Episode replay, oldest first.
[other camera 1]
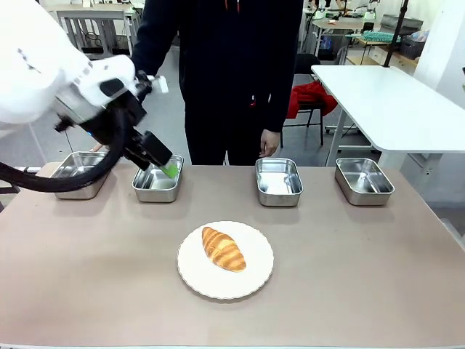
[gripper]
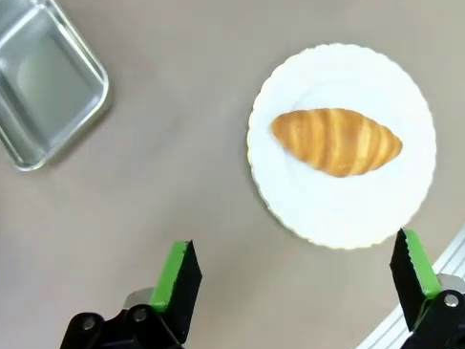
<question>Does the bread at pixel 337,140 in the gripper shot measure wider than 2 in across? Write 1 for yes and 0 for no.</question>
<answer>1</answer>
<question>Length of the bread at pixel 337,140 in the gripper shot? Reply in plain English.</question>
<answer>My estimate is 4.6 in.</answer>
